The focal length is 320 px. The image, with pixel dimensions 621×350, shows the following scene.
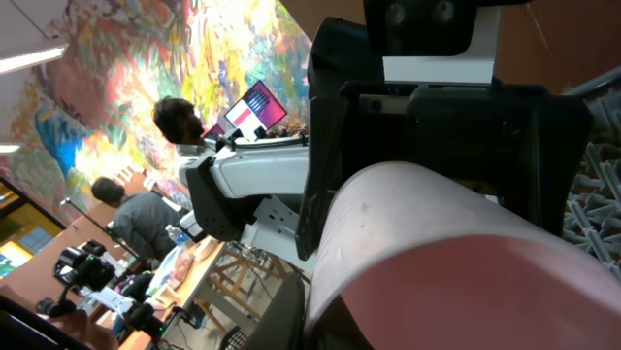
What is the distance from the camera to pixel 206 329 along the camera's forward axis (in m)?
2.371

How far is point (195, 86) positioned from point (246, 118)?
1.851 feet

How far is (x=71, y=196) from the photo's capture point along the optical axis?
367.7 centimetres

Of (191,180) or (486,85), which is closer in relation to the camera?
(486,85)

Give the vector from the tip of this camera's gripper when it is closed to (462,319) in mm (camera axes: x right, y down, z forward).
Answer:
(53, 14, 12)

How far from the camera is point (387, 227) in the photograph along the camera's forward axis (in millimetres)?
71

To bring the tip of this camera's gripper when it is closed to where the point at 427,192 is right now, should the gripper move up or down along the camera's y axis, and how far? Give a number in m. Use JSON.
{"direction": "up", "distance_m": 0.030}

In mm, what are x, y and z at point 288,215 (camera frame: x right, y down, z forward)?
(-26, 55, 424)

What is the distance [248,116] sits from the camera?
252.8cm

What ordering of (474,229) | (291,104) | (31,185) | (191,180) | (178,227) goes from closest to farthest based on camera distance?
(474,229) → (191,180) → (178,227) → (291,104) → (31,185)

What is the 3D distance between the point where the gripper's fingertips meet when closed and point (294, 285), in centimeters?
1.3

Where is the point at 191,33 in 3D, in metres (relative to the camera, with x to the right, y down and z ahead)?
(-0.902, -1.090, 2.430)

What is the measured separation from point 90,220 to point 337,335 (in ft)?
12.443

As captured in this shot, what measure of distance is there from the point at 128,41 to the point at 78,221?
183.7 centimetres

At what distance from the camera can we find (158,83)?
8.978 ft

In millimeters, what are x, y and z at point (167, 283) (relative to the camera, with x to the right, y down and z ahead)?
(-617, 478, 1375)

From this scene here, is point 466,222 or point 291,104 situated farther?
point 291,104

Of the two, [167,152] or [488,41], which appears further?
[167,152]

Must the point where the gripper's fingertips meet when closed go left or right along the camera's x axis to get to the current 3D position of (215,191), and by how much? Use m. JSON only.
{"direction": "left", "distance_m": 0.110}

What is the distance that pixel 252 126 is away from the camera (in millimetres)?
2563

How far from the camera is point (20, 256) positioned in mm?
3550

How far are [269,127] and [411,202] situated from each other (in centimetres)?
249.3

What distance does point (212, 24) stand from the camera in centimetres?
235.2

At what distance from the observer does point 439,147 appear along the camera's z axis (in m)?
0.155

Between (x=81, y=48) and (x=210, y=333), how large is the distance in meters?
2.630

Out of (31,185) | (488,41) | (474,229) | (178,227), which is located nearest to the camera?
(474,229)

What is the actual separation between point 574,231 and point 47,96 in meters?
4.006
